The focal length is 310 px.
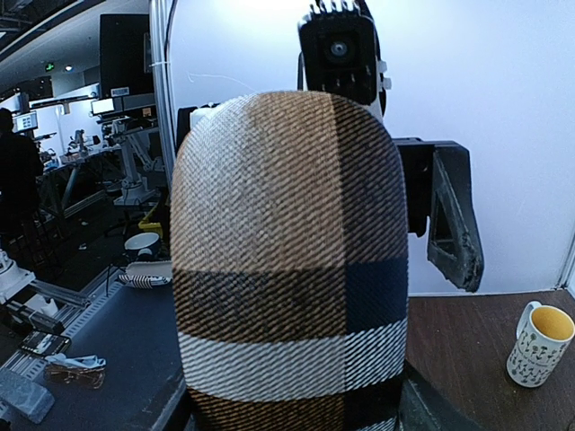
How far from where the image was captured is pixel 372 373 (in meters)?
0.067

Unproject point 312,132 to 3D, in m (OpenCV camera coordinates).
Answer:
(0.005, -0.018, 0.066)

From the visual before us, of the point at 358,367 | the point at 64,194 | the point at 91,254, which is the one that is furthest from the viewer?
the point at 64,194

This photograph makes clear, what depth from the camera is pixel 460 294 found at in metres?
0.613

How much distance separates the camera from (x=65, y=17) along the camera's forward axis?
8.913ft

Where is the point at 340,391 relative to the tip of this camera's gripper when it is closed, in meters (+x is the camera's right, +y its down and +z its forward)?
(0.010, -0.011, -0.027)

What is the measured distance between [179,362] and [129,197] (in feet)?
3.233

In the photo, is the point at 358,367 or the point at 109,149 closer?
the point at 358,367

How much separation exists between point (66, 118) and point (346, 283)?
4.332m

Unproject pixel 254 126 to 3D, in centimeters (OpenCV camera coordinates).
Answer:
(-0.8, -2.0, 6.6)

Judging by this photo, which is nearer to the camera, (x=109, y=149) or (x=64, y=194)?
(x=64, y=194)

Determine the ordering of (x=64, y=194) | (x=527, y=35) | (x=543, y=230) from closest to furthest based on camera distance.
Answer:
(x=527, y=35) → (x=543, y=230) → (x=64, y=194)

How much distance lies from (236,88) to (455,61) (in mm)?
451

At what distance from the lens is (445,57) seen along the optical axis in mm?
488

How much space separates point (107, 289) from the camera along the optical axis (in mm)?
694

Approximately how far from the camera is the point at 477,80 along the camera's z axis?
1.607 feet

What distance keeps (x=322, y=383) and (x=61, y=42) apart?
16.032 feet

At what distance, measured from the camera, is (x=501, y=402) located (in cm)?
34.0

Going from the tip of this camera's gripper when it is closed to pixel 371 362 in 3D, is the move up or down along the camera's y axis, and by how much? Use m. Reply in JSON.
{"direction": "up", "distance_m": 0.018}

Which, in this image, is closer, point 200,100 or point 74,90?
point 200,100

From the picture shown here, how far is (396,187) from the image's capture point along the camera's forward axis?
0.072 meters

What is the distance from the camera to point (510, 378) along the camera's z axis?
0.377 metres

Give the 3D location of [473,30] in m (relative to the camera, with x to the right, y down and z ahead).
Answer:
(0.359, -0.362, 0.450)

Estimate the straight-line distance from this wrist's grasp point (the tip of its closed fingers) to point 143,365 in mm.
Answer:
526

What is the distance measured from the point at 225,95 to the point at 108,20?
16.67 inches

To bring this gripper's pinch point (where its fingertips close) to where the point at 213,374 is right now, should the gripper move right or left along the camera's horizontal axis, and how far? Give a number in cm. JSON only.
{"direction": "left", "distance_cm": 2.0}

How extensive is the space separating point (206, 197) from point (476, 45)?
2.107 feet
